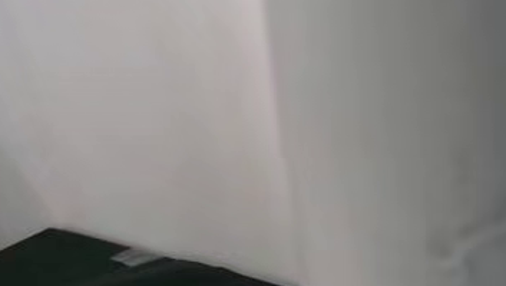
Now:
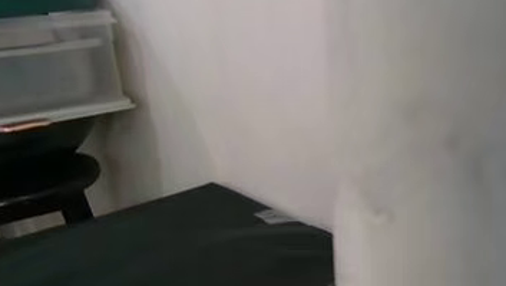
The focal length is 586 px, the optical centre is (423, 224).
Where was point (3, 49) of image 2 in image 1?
out of view
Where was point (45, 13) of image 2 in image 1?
out of view
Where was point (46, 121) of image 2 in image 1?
out of view
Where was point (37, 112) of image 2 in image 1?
out of view
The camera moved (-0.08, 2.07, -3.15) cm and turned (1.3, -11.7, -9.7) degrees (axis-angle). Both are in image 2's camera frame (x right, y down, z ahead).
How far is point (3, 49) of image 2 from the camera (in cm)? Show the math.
In image 1: out of view, so can't triangulate
Depth by eye ≈ 88.8 cm
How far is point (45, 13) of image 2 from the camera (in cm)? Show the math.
In image 1: out of view, so can't triangulate
Depth by eye ≈ 91.4 cm
